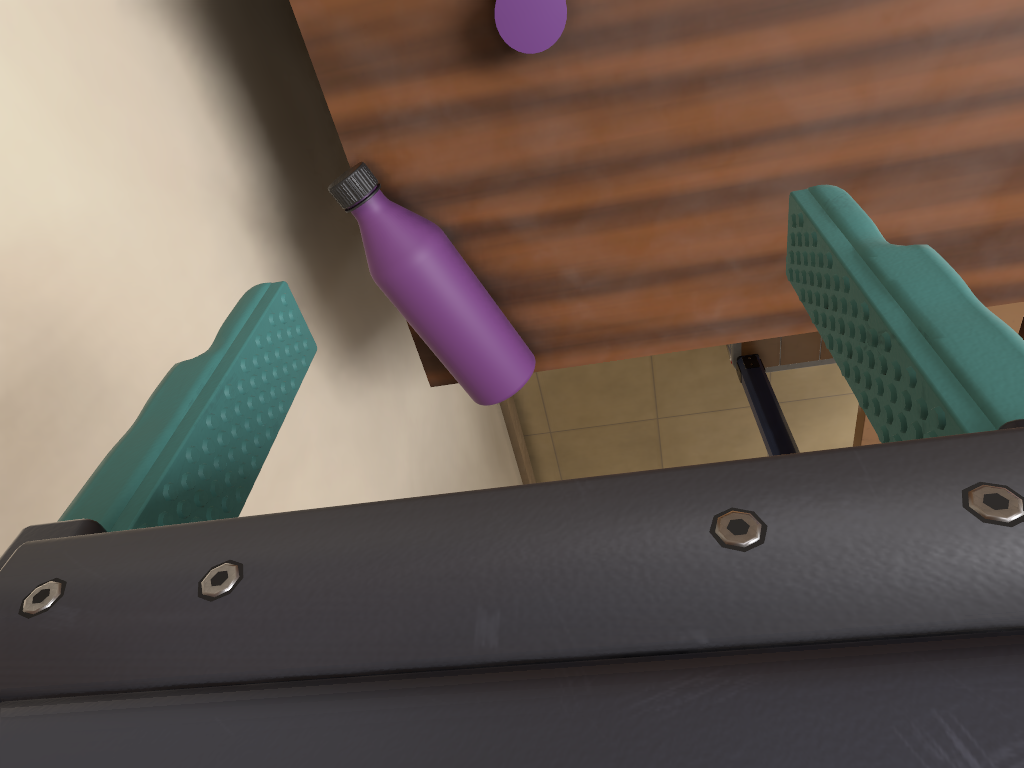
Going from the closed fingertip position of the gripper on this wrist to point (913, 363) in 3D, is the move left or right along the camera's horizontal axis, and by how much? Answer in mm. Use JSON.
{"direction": "right", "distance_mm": 50}

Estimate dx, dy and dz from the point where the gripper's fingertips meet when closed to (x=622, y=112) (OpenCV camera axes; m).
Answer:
(0.074, -0.168, 0.319)

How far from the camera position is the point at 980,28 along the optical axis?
0.429 meters

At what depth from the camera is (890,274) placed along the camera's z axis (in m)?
0.104

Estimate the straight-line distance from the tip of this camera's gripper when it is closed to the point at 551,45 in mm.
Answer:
322

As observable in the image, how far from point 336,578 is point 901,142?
541 mm

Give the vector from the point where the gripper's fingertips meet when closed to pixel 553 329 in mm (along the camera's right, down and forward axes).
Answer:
(32, -24, 435)

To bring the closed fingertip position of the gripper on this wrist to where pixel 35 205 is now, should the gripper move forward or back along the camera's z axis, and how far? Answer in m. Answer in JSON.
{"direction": "forward", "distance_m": 0.228}

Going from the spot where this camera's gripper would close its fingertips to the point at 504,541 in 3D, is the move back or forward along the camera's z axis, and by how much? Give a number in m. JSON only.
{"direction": "back", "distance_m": 0.088}

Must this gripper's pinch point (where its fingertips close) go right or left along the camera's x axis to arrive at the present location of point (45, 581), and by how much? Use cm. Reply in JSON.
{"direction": "left", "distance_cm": 5.5}

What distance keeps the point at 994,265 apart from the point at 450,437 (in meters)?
0.852

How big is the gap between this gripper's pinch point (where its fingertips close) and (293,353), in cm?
5.7

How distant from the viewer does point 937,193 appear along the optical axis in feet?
1.630

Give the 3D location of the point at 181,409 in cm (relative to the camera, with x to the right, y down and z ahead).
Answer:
(-5.9, 0.5, 11.8)

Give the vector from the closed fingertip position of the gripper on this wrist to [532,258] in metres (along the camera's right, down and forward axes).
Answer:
(0.013, -0.078, 0.393)

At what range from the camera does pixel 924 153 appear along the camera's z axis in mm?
479

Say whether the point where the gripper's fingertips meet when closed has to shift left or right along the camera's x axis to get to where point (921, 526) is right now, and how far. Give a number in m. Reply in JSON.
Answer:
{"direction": "right", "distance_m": 0.030}

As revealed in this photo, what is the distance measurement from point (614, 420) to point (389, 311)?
1032mm

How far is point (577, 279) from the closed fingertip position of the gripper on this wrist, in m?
0.411

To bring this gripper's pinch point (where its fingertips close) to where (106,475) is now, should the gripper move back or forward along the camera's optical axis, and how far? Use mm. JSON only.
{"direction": "back", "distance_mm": 44}
